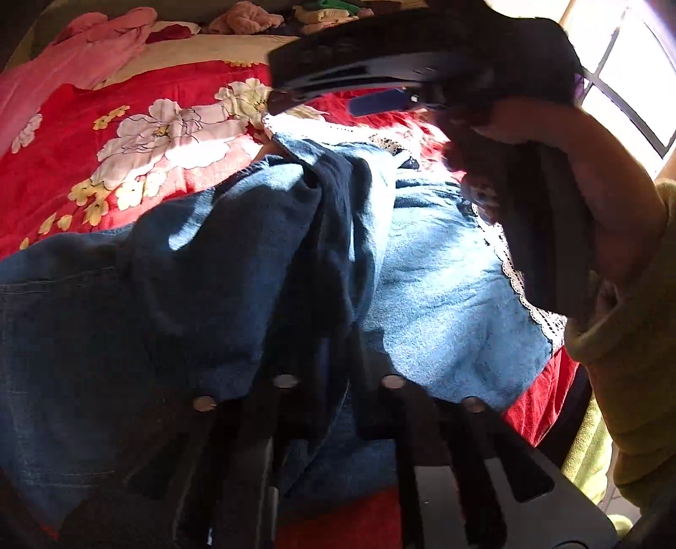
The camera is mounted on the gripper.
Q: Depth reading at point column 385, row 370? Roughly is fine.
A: Point column 385, row 370 sits about 3 inches away.
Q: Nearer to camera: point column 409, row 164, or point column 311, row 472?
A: Point column 311, row 472, it seems.
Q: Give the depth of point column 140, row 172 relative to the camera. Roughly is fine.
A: About 6 inches.
